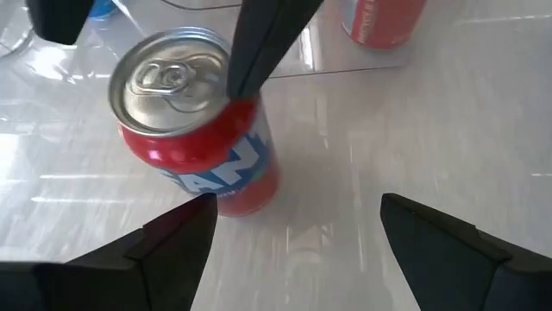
[INFO] lateral and vertical TCP move to the can seen at (194, 130) (cm; count left and down as positive): +4.1, -3.0
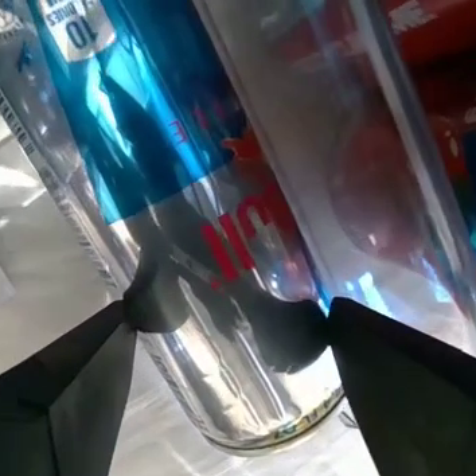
[INFO] lateral and vertical TCP move to the blue can seen at (203, 229) (cm; use signs: + is left and down): +0.9, -2.8
